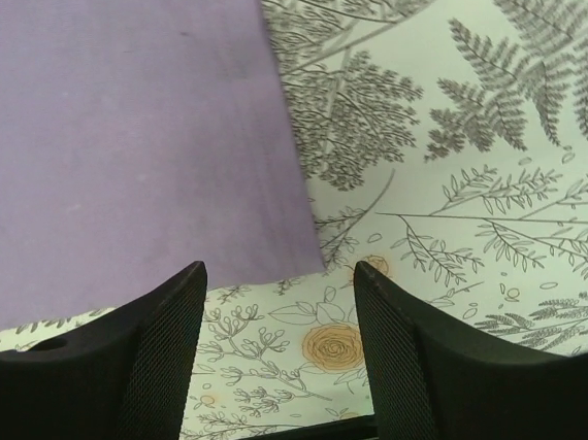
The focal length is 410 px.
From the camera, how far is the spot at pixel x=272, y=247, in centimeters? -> 19.9
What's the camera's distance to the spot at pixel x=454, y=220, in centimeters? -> 18.7
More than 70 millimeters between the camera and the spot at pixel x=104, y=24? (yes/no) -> yes
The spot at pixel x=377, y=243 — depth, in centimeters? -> 19.5
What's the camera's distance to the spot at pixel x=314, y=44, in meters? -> 0.153
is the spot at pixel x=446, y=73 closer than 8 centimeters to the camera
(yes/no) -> no
